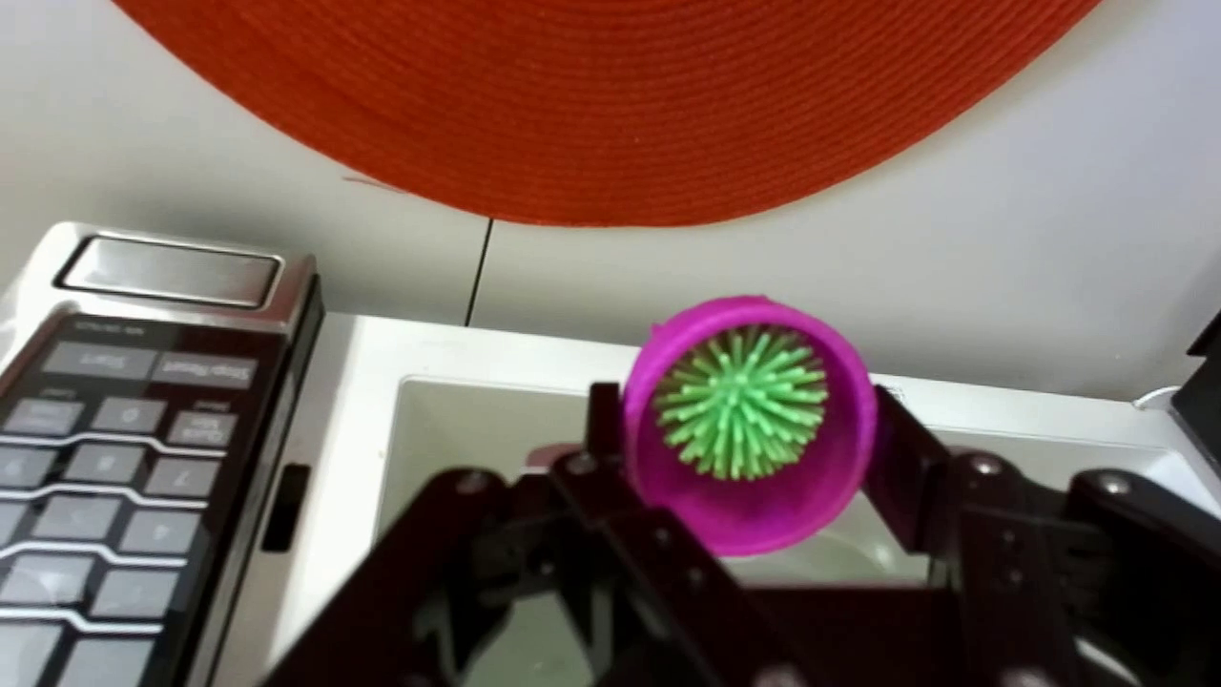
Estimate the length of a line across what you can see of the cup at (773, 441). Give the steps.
Real size ≈ 5.8 cm
Edges: (645, 343), (850, 501)
Size in the image = √((850 - 645)² + (501 - 343)²) = 259 px
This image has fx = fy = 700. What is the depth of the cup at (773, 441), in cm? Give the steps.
Depth = focal length × real size / size in the image = 700 × 5.8 / 259 = 15.7 cm
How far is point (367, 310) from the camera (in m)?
0.332
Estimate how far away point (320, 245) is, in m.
0.303
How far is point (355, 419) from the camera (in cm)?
26.5
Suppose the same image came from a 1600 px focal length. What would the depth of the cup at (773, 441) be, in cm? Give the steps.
Depth = focal length × real size / size in the image = 1600 × 5.8 / 259 = 35.8 cm
